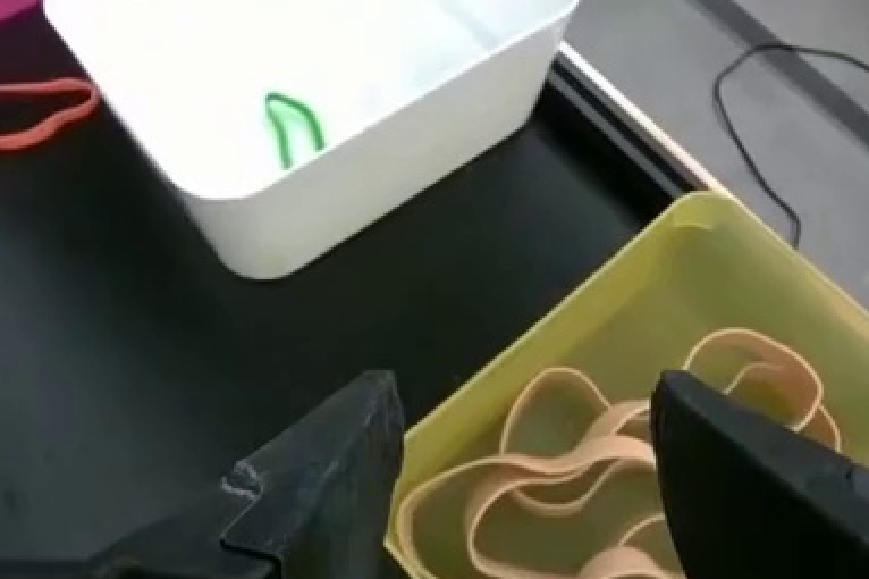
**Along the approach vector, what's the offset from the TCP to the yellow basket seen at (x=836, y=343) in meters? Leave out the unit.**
0.165

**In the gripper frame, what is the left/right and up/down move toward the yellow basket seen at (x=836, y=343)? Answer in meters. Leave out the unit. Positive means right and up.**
[0.132, -0.067]

